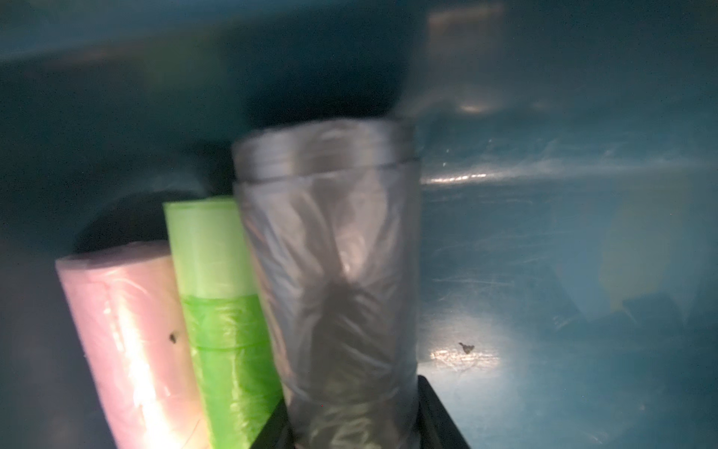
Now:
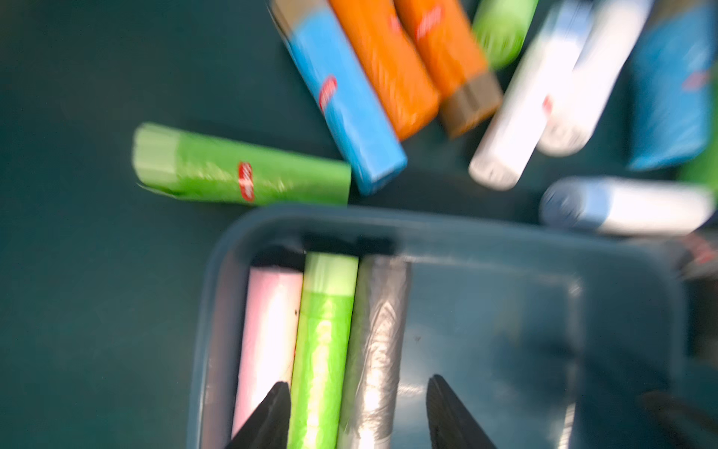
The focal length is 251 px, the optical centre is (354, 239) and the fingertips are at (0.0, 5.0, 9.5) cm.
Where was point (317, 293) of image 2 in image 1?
[197, 299]
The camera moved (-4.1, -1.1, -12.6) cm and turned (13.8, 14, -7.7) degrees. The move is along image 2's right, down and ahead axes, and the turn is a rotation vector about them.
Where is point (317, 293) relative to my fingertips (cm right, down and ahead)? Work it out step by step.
In image 1: (197, 299)
Lens distortion: small
With the camera's turn undone = (197, 299) rotated by (-13.8, -14, 7.7) degrees = (56, 357)
Parallax in x = 56 - 317 = -261 px
Pixels from centre = 56 - 354 = -298 px
Depth = (focal length × move right - pixels from centre × move ahead) / parallax = (251 × (-4.1) - (-298) × (-12.6)) / (-261) = (-1029.1 - 3754.8) / (-261) = -4783.9 / (-261) = 18.3 cm
Right of the camera ≈ -2.7 cm
Down from the camera ≈ 3.7 cm
From the fingertips = (right, down, depth) - fingertips = (-2.7, 3.7, 18.3) - (0.0, 5.0, 9.5) = (-2.7, -1.3, 8.8) cm
Between the fingers? no
